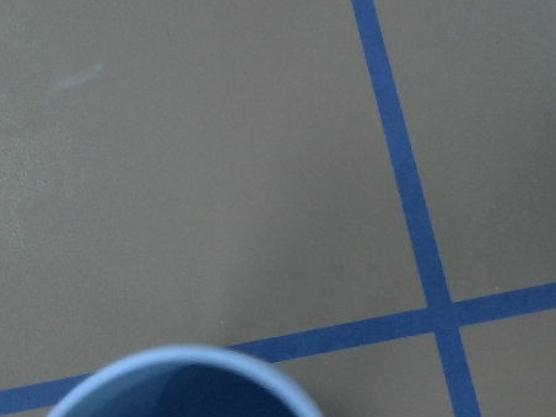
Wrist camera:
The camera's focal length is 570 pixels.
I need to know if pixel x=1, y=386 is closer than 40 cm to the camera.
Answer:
Yes.
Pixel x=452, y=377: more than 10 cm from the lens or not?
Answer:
Yes.
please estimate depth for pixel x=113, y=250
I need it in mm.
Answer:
252 mm.
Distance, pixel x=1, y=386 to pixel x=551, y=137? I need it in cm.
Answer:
25.8 cm.
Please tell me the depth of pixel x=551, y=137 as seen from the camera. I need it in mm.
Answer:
244 mm.
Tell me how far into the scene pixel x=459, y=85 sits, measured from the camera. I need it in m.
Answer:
0.254 m.
